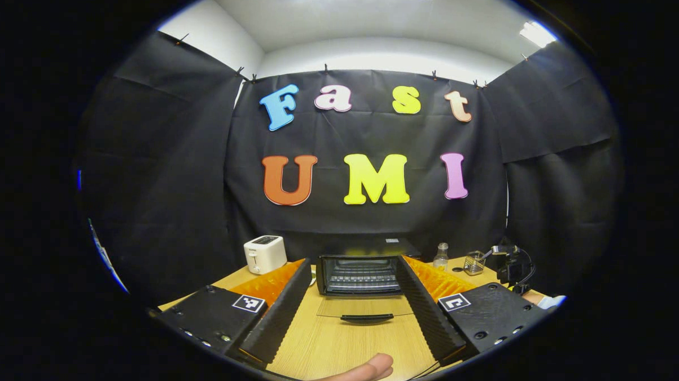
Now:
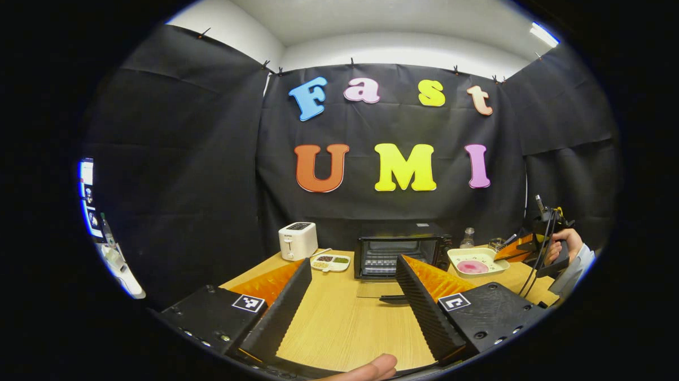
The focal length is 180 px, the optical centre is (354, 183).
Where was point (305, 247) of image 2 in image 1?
[270, 262]
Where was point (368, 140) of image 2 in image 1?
[338, 151]
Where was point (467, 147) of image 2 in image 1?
[442, 157]
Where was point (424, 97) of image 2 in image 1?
[398, 104]
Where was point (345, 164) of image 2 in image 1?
[313, 176]
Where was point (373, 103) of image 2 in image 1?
[344, 111]
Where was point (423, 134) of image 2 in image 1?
[396, 143]
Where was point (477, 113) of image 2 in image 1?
[455, 119]
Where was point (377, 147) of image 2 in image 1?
[347, 158]
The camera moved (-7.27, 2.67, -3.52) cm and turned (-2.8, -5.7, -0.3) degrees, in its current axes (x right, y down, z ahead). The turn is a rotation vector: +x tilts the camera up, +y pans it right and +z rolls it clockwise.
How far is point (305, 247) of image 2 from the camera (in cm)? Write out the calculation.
In image 1: (270, 262)
Lens distortion: too large to triangulate
Depth ≈ 66.6 cm
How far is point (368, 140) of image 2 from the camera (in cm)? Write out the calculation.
In image 1: (338, 151)
Lens distortion: too large to triangulate
Depth ≈ 95.3 cm
